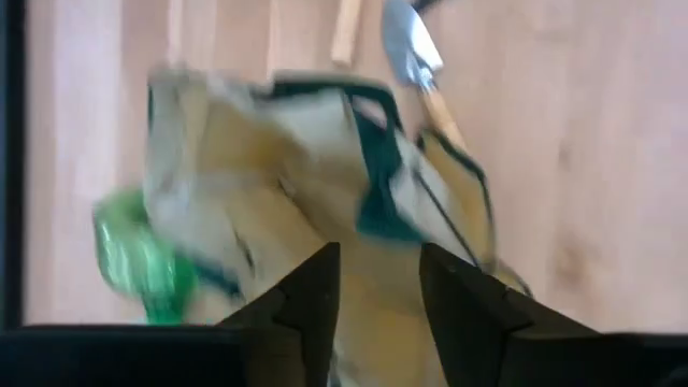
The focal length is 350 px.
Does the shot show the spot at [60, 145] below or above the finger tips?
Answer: above
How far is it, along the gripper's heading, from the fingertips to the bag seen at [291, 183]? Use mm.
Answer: 164 millimeters
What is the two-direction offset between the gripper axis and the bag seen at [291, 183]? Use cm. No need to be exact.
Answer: left 5 centimeters, then down 3 centimeters
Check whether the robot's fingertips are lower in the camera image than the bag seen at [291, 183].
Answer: yes
